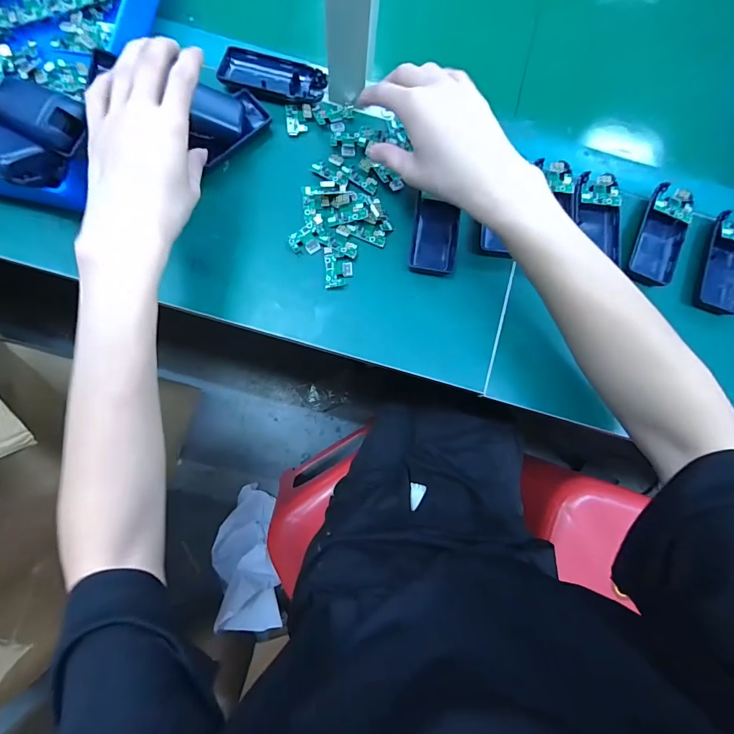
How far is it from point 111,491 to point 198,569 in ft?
3.23

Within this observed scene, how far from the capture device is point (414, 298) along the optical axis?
37.3 centimetres

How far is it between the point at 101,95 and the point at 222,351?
825 mm

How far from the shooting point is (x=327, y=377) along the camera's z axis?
106.7 centimetres

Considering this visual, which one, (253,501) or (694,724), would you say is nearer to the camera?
(694,724)

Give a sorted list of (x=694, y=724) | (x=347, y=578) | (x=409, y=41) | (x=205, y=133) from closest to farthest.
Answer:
(x=694, y=724) < (x=205, y=133) < (x=347, y=578) < (x=409, y=41)

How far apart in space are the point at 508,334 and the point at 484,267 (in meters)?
0.07

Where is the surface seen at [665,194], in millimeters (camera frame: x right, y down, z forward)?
(300, -174, 375)

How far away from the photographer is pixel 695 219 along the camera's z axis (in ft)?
1.30

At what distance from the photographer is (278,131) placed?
37.9 cm

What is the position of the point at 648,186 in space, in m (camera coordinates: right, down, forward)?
(0.291, -0.186, 0.384)

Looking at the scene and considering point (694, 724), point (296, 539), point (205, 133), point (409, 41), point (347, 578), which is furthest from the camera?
point (409, 41)

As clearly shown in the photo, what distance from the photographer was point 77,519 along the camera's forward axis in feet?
0.85

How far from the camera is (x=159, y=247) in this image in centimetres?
27.1

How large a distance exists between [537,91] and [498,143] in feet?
2.29

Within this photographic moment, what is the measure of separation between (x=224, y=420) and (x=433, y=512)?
2.589ft

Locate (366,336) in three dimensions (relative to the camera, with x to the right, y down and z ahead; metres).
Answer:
(-0.001, -0.030, 0.365)

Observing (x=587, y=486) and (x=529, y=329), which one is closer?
(x=529, y=329)

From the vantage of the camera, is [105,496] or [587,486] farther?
[587,486]

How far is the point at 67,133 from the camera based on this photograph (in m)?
0.30

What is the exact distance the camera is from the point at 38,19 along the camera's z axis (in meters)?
0.36

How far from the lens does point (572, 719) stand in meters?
0.22

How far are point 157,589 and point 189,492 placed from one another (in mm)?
923
